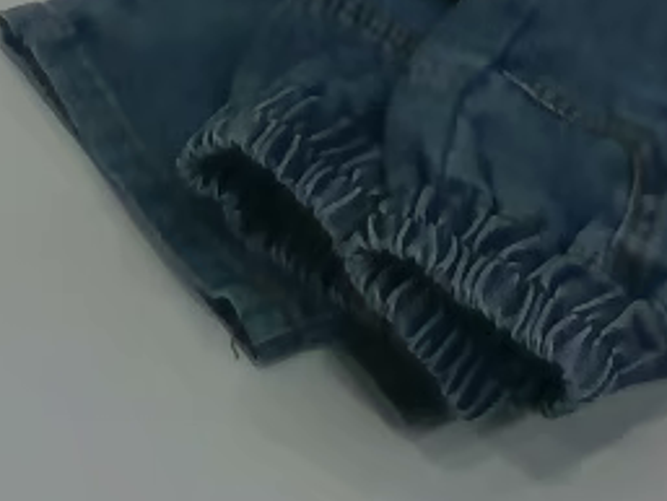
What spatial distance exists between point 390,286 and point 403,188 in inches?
1.60

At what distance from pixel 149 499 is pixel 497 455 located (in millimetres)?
114

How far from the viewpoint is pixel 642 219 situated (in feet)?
1.67

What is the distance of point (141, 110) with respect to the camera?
0.59m

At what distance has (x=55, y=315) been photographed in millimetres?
538

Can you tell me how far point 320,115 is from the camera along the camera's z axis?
53.8 cm

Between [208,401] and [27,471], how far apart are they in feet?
0.21

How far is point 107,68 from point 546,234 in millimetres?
195

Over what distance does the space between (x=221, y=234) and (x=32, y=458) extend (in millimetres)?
107

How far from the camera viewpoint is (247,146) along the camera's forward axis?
20.51 inches

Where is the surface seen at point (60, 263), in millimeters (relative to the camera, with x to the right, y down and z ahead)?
(-95, 4, 553)

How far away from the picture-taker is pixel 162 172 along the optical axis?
0.58 m

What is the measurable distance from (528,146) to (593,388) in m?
0.10

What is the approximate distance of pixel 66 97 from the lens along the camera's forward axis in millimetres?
597

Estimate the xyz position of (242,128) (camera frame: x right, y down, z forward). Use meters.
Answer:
(-0.030, -0.040, 0.527)

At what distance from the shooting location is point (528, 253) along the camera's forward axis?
0.49 meters

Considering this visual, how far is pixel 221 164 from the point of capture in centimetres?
53.7

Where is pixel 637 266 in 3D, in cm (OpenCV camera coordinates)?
(9.3, 0.5, 49.6)
